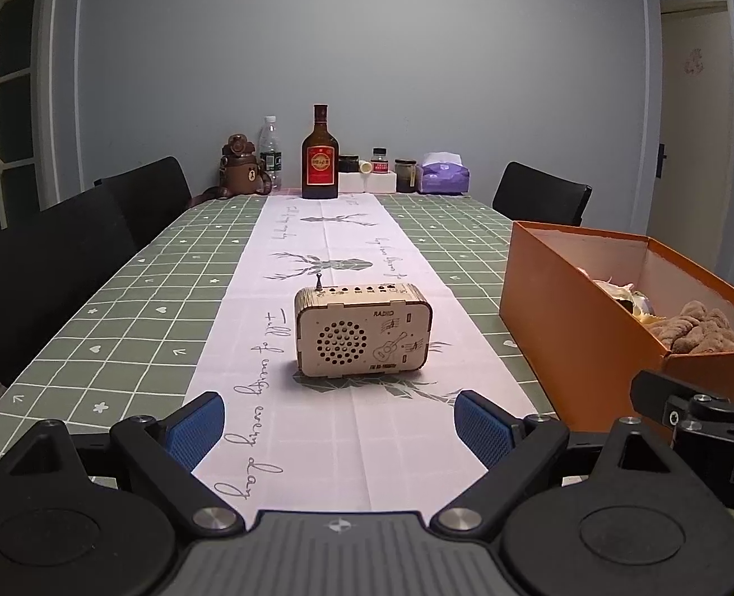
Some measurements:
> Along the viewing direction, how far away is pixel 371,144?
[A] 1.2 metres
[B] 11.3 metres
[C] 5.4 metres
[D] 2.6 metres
[A] 1.2 metres
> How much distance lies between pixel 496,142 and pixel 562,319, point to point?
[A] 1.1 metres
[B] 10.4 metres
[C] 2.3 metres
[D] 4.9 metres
[A] 1.1 metres
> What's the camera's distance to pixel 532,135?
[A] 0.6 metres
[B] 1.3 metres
[B] 1.3 metres
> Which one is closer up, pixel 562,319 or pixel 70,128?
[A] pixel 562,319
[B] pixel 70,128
[A] pixel 562,319
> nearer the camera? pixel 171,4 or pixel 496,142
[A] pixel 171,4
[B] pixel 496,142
[A] pixel 171,4
